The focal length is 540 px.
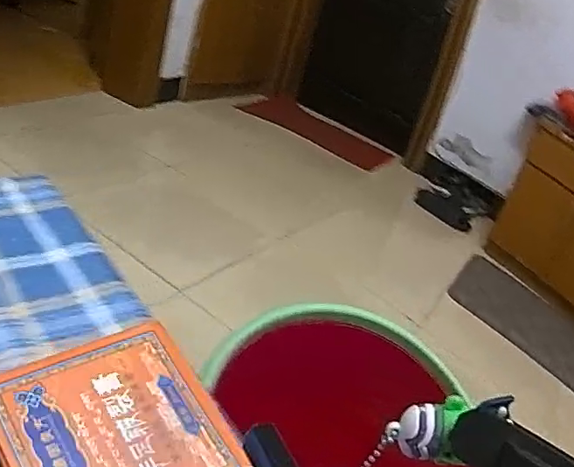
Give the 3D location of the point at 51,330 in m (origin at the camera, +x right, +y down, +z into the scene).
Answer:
(-0.139, 0.057, 0.295)

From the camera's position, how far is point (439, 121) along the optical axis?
2.623 metres

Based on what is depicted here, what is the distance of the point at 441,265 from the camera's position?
190.9cm

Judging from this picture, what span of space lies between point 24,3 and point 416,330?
361.1 centimetres

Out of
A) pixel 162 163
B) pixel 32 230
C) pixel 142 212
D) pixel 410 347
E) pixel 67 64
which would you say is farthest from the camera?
pixel 67 64

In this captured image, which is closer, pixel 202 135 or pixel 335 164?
pixel 202 135

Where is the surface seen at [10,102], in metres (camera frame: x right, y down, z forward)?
(-1.097, -0.570, 1.960)

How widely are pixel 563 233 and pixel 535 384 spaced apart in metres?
0.670

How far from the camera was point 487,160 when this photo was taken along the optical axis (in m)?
2.519

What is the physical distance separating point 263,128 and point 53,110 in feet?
3.161

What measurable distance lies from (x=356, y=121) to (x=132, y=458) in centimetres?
296.9

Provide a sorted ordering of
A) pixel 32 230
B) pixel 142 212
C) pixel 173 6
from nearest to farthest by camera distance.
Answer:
1. pixel 32 230
2. pixel 142 212
3. pixel 173 6

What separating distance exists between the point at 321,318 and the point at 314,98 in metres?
2.764

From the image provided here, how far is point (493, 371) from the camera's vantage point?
1.465 m

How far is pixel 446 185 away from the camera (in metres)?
2.543

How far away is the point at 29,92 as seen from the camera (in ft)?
6.916

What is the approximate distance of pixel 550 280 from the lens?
1.957 metres

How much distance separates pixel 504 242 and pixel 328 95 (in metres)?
1.384

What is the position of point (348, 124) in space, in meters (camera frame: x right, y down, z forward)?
(0.363, -0.605, 2.988)

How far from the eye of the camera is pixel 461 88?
251.3 centimetres

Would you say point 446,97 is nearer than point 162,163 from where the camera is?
No

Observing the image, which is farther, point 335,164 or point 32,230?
point 335,164

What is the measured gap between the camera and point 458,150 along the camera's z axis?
2.607 meters
